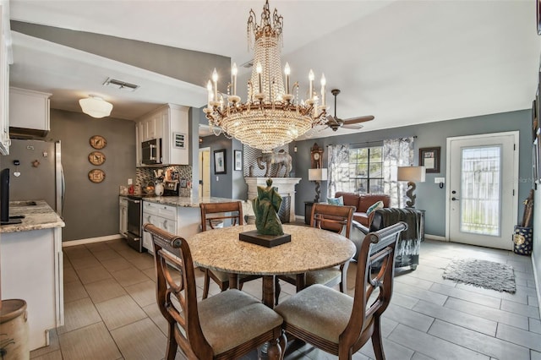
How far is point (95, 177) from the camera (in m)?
4.586
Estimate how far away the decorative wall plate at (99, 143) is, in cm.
459.8
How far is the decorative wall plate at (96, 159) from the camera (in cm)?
459.0
